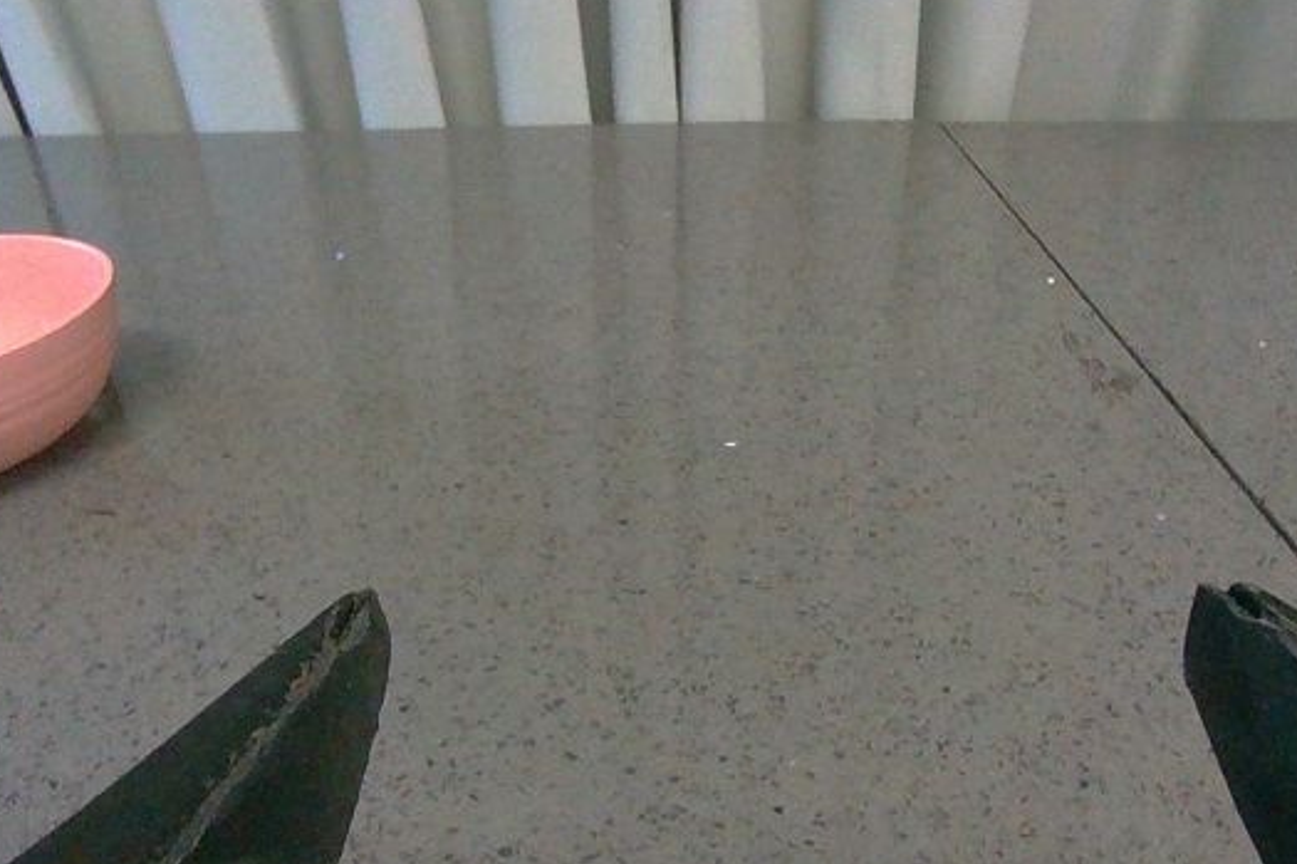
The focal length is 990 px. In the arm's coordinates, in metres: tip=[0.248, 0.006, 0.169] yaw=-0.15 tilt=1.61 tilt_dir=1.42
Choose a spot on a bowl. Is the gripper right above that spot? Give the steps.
Bowl: at (1, 323)
Spot straight below the gripper: below the picture
Offset right in the picture ≈ -0.282 m
Offset up in the picture ≈ 0.277 m
Picture right, in the arm's axes = (cos(yaw), sin(yaw)) = (cos(-0.15), sin(-0.15)) = (0.989, -0.149)
Picture up, in the arm's axes = (-sin(yaw), cos(yaw)) = (0.149, 0.989)
Move = offset right × picture right + offset up × picture up = -0.282 × (0.989, -0.149) + 0.277 × (0.149, 0.989) = (-0.238, 0.316) m
New position = tip + move = (0.248, 0.006) + (-0.238, 0.316) = (0.010, 0.322) m
Length of the move = √((-0.238)² + 0.316²) = 0.396 m
Lined up (within 0.02 m)? 0.396 ≥ 0.02, so no
